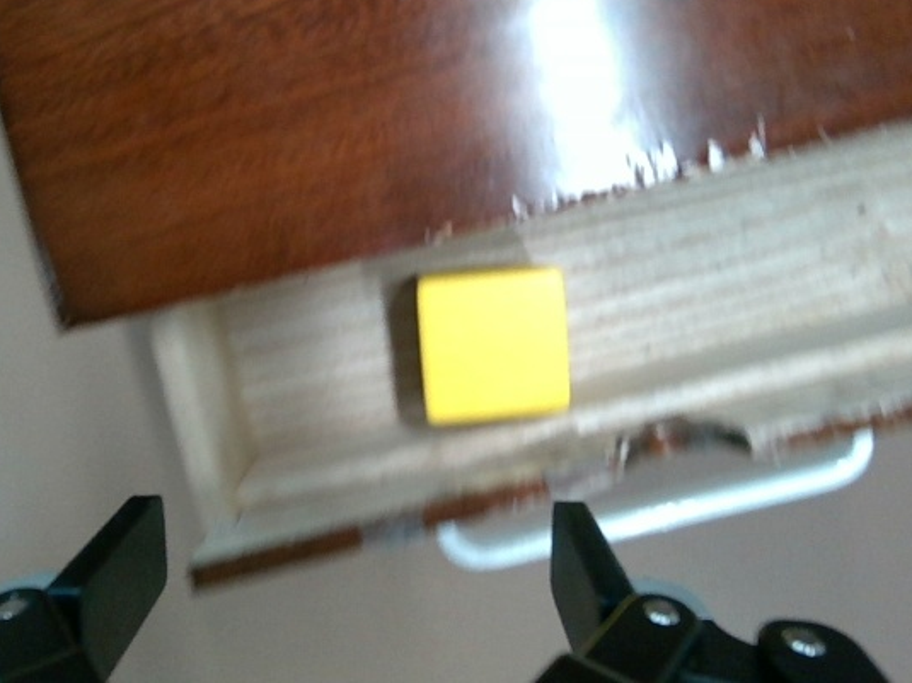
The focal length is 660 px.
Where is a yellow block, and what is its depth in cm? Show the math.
Location: (493, 326)
Edges: (489, 272), (498, 420)
Apparent size = sqrt((498 - 489)**2 + (420 - 272)**2) = 148 px
Real size ~ 4.9 cm
Depth = focal length * real size / apparent size = 660 * 4.9 / 148 = 21.9 cm
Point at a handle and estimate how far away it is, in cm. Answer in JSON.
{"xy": [500, 542], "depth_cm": 24.4}
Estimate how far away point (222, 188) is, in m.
0.181
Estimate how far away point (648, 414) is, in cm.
22.7
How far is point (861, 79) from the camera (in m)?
0.176
